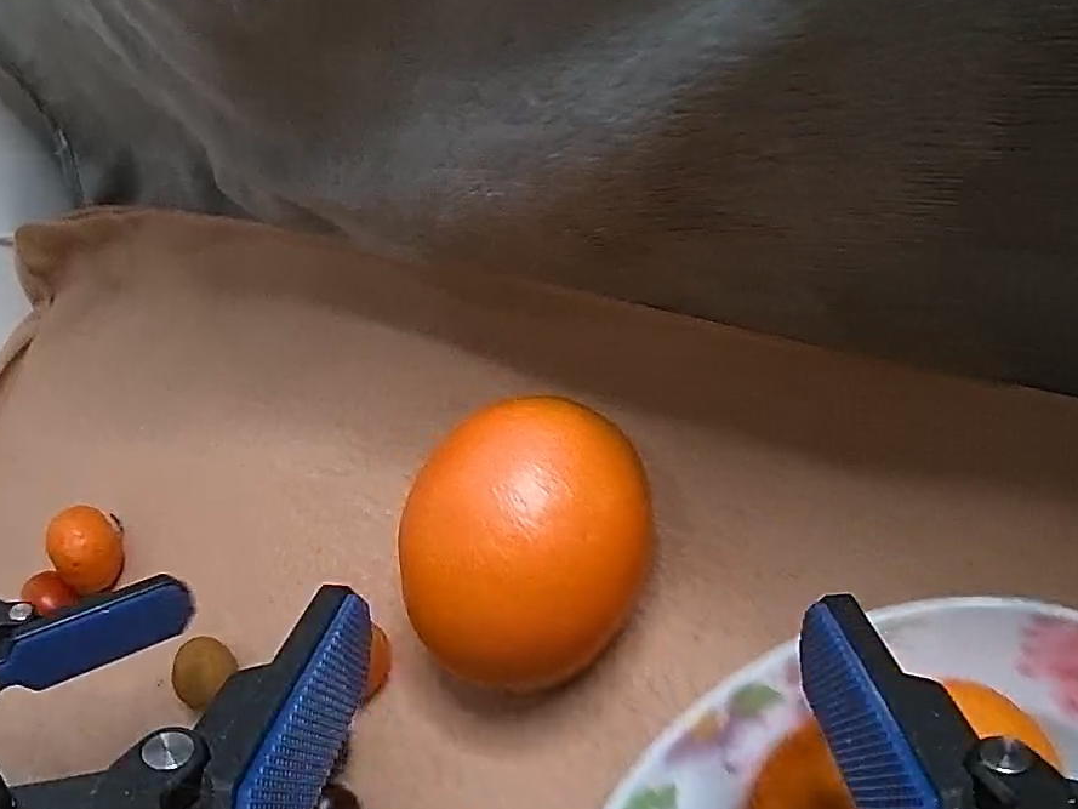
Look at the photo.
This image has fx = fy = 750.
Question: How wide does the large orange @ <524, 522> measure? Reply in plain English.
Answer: Maybe 0.061 m.

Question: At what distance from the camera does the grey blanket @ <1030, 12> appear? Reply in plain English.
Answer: The camera is 0.083 m from the grey blanket @ <1030, 12>.

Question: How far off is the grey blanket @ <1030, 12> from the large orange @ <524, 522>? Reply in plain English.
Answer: 0.141 m

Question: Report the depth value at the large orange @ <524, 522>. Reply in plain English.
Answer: It's roughly 0.167 m from the lens.

